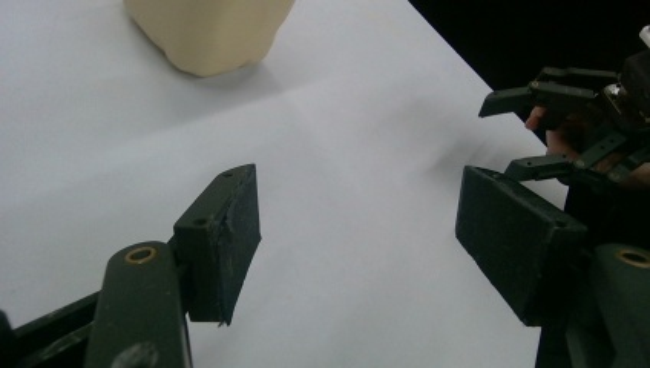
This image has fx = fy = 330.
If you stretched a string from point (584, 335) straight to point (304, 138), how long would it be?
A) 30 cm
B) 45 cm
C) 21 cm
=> C) 21 cm
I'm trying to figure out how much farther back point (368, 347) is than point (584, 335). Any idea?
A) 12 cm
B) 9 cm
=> A) 12 cm
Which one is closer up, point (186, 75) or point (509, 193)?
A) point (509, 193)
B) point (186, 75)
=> A) point (509, 193)
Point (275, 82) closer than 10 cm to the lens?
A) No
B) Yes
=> A) No
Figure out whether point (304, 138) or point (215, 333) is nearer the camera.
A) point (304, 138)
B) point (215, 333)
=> B) point (215, 333)
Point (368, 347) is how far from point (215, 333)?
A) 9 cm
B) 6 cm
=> A) 9 cm
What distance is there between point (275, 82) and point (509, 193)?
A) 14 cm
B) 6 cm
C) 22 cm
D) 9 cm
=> C) 22 cm
